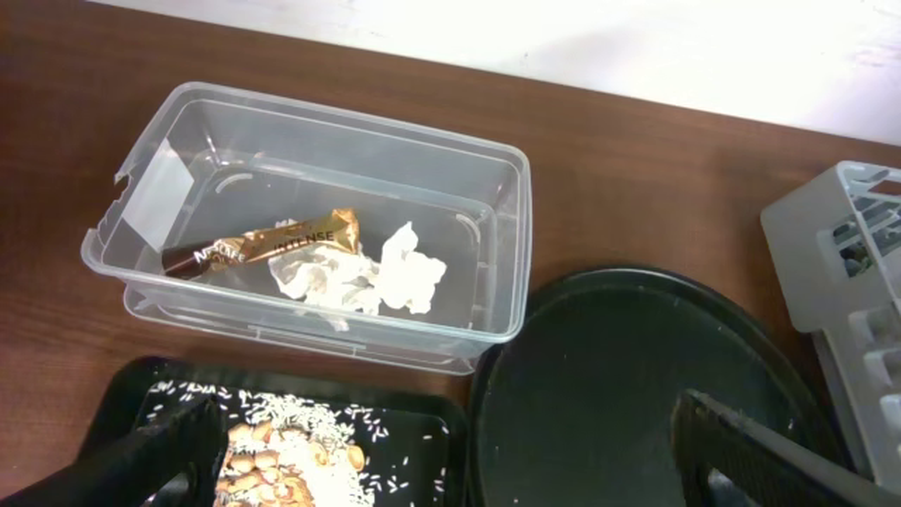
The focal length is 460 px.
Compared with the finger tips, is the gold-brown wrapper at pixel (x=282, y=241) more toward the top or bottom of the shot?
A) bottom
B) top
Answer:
B
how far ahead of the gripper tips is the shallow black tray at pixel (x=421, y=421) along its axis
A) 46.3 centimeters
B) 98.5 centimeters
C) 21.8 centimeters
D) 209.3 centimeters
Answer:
C
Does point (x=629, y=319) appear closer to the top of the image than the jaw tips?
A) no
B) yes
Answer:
B
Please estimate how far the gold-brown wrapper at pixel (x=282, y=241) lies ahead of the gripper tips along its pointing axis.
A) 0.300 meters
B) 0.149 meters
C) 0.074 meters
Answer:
A
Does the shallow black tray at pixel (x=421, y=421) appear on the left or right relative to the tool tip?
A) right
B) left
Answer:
B
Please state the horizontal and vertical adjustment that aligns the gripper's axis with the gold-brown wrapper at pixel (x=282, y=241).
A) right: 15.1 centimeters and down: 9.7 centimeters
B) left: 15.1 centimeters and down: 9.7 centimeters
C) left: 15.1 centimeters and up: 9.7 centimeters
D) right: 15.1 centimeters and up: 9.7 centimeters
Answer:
B
